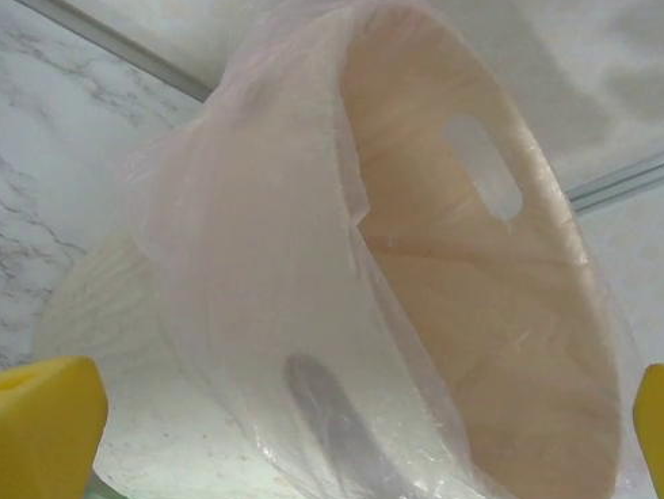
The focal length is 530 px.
How much approach distance remains between the fingertips and the marble at <35, 109> in millimeters? Roughly is fine. Just the number.
Answer: 332
sideways offset the marble at <35, 109> vs gripper
I need it in millimeters. Roughly is fine.
Answer: 266 left
